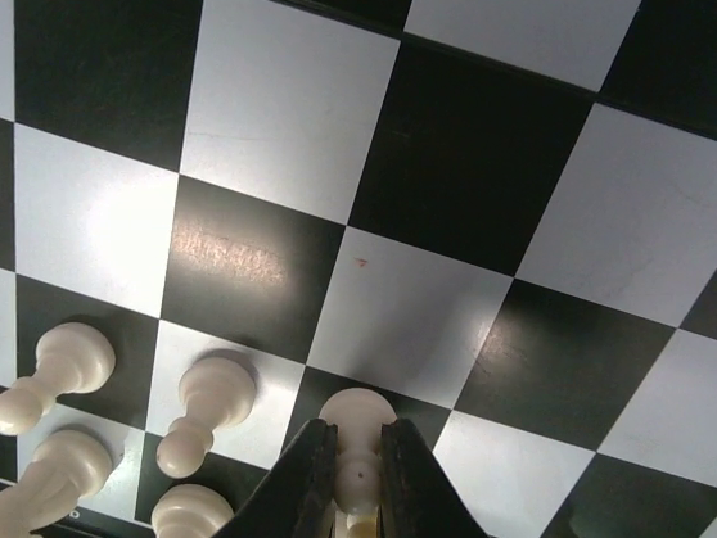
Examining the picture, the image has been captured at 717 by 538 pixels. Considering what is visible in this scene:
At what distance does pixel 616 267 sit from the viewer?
0.09 m

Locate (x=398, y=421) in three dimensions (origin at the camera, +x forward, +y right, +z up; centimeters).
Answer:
(8.9, 0.7, -2.7)

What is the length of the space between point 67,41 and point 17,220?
37mm

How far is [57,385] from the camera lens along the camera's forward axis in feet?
0.32

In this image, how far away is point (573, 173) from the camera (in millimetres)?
82

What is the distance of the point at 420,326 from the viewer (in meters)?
0.10

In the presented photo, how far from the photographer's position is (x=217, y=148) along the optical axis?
0.09 metres

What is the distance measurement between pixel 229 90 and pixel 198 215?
0.02 meters

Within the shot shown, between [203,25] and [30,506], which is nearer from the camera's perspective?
[203,25]

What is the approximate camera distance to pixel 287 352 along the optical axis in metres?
0.10

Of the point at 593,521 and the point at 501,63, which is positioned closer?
the point at 501,63

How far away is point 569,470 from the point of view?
0.350 ft

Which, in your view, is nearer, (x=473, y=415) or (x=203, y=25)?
(x=203, y=25)

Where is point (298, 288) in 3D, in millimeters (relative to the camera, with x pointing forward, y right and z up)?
(96, -11, -4)

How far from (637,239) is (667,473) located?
54mm

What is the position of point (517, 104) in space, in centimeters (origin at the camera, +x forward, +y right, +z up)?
(7.9, 2.5, 2.6)

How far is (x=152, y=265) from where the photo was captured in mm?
98

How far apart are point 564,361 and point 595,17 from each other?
0.06 meters

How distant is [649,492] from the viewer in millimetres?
107

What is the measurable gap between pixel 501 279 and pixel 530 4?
44 millimetres

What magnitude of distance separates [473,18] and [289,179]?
39 mm
